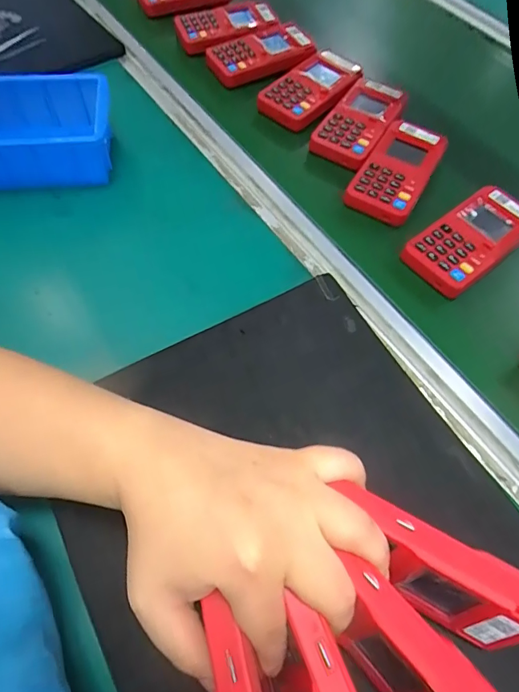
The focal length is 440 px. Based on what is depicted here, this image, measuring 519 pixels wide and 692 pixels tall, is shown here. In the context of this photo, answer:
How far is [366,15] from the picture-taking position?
1.244 metres

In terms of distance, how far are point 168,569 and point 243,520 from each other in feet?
0.124

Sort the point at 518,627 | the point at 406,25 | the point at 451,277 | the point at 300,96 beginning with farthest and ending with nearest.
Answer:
the point at 406,25, the point at 300,96, the point at 451,277, the point at 518,627

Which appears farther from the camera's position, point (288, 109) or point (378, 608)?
point (288, 109)

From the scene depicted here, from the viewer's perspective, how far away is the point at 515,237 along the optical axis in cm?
37.7

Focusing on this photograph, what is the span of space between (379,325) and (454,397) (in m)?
0.076

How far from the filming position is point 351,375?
314 millimetres

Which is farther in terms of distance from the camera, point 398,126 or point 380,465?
point 398,126

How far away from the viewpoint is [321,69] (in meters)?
0.457

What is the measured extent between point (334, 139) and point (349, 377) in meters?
0.245

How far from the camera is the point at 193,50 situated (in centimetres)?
48.7

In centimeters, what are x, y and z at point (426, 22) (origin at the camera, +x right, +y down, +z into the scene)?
(53.8, -104.1, 142.3)

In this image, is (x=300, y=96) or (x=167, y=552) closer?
(x=167, y=552)

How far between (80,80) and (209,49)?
0.145 m

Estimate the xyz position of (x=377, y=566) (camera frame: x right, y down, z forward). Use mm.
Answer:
(55, 103, 206)

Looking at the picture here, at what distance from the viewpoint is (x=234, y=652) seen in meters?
0.188

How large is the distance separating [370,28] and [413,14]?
16.9cm

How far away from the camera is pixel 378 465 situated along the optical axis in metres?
0.307

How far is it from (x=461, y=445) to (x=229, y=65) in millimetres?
424

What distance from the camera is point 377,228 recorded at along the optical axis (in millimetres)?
418

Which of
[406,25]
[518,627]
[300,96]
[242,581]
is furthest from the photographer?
[406,25]

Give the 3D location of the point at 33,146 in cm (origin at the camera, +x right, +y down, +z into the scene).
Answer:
(-18.1, -16.0, 35.4)

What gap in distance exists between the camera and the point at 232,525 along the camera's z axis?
188mm
